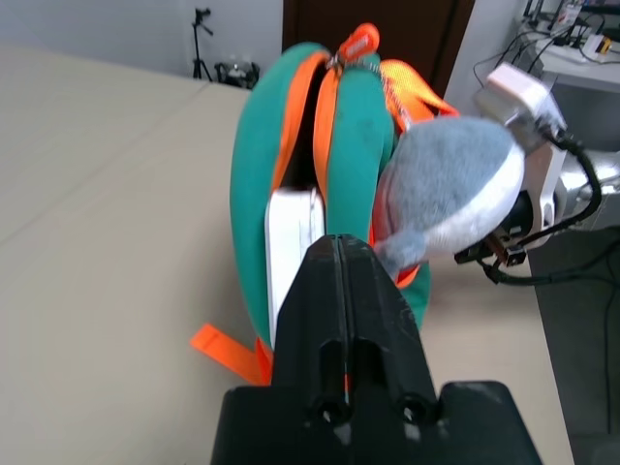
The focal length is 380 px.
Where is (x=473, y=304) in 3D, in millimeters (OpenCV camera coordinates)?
(179, 78, 425)

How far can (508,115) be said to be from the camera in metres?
0.234

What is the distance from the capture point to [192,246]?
0.430 meters

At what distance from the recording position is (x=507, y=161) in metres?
0.196

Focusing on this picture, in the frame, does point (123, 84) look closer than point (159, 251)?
No

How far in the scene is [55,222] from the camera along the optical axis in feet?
1.391

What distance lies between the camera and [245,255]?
20.6cm

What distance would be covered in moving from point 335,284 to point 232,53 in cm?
245.4

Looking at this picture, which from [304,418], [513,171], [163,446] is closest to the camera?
[304,418]

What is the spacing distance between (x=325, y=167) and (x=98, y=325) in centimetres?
27.0

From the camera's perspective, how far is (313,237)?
0.621ft

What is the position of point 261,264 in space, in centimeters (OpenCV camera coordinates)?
(-2.7, 1.6, 20.5)

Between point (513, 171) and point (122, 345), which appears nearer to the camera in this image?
point (513, 171)

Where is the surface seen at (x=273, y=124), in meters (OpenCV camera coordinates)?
(-0.020, -0.058, 0.200)

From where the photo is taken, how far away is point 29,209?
1.416 feet

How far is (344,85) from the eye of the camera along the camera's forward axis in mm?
209

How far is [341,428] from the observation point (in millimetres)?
59

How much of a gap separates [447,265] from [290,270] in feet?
1.088

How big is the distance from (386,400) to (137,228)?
0.435 metres

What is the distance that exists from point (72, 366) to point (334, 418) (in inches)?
12.61

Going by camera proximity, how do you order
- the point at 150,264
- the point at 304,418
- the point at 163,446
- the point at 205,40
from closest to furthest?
the point at 304,418 < the point at 163,446 < the point at 150,264 < the point at 205,40

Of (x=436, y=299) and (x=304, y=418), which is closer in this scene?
(x=304, y=418)

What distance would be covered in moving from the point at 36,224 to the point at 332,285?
453mm
